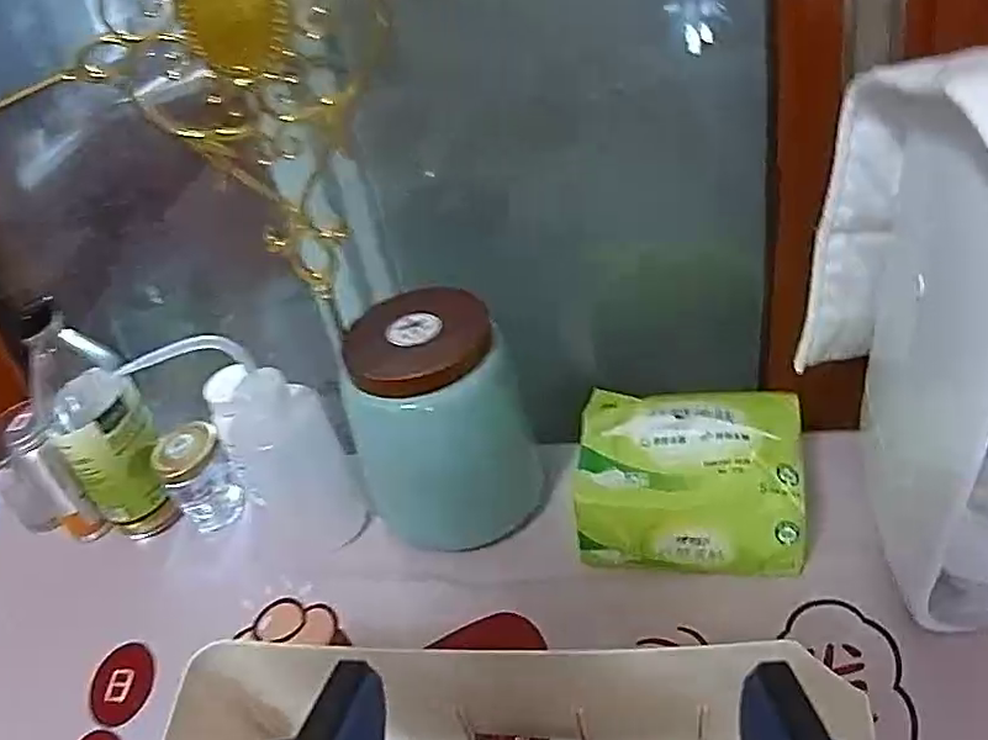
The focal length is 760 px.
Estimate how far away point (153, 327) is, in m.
0.487
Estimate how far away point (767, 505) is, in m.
0.388
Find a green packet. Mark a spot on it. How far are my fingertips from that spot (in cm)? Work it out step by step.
Where the fingertips would meet: pixel (567, 686), depth ≈ 12.9 cm
Green packet: pixel (685, 479), depth ≈ 39.7 cm
Forward = object depth − fingertip depth = 39.7 − 12.9 = 26.8 cm
Right of the fingertips ≈ 6.5 cm
Down from the fingertips ≈ -3.7 cm
Total distance = √(forward² + right² + down²) = √(26.8² + 6.5² + (-3.7)²) = 27.8 cm
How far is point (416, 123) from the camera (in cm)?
39.0
